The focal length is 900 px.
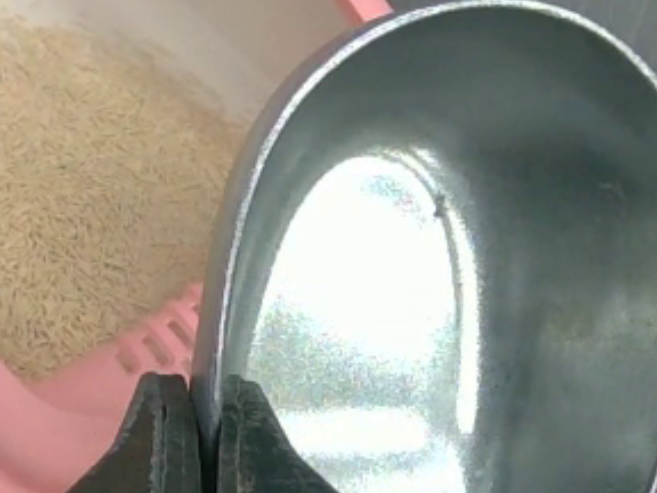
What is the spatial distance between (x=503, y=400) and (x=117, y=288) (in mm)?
281

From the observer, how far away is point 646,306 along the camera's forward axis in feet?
0.583

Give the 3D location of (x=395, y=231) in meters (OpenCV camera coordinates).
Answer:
(0.013, -0.003, 0.182)

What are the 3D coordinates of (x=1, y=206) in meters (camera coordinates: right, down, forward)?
(-0.165, -0.020, 0.439)

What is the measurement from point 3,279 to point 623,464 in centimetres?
32.7

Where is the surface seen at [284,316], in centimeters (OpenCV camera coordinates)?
(-0.9, 1.4, 17.3)

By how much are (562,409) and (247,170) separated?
8.8 centimetres

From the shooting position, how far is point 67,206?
0.446m

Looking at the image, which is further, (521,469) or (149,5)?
(149,5)

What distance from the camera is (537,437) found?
0.186 metres

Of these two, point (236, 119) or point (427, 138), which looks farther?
point (236, 119)

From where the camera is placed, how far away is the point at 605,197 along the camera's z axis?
0.580 ft

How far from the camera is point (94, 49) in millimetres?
495

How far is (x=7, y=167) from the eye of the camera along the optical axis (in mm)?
450

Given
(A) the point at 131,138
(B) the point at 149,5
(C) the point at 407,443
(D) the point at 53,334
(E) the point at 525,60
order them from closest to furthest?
(E) the point at 525,60 < (C) the point at 407,443 < (D) the point at 53,334 < (A) the point at 131,138 < (B) the point at 149,5

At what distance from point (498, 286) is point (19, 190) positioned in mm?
322

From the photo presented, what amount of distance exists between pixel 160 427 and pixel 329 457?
0.218 ft

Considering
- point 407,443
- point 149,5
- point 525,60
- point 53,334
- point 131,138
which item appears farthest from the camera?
point 149,5

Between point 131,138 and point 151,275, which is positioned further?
point 131,138

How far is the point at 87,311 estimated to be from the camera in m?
0.424

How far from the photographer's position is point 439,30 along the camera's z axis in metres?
0.148

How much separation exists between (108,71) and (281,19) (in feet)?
0.326

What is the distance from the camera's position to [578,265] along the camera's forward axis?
0.184m
